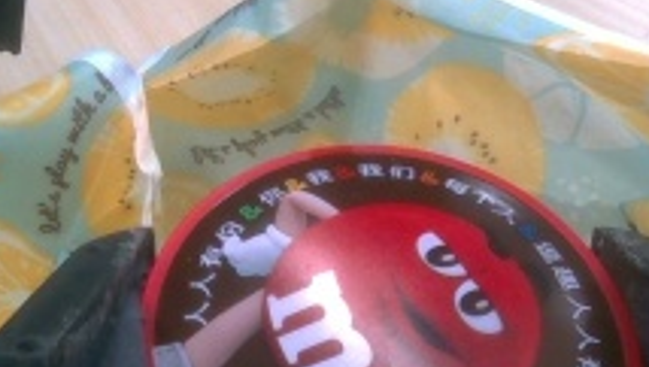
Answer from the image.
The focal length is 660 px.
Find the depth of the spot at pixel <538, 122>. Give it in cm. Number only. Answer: 15.6
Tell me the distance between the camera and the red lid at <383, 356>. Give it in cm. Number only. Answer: 7.1
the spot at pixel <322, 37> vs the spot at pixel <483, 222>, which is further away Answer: spot at pixel <322, 37>
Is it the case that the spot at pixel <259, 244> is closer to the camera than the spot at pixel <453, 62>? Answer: Yep
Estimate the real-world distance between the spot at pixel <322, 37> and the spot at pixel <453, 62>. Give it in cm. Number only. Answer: 3.2
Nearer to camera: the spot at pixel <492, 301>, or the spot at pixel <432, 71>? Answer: spot at pixel <492, 301>
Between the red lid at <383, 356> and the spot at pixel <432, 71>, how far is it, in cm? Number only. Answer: 10.6
